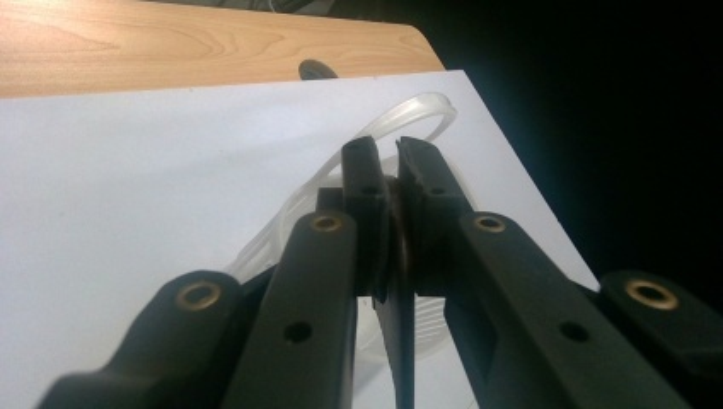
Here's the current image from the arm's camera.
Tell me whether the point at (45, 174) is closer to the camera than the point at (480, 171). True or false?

true

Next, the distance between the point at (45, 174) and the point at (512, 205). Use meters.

0.43 m

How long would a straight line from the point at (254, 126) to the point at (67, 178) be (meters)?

0.12 m

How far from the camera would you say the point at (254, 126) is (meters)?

0.28 m

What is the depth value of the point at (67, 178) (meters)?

0.19 m

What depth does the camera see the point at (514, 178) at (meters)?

0.47 m

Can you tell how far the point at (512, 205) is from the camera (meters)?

0.44 m

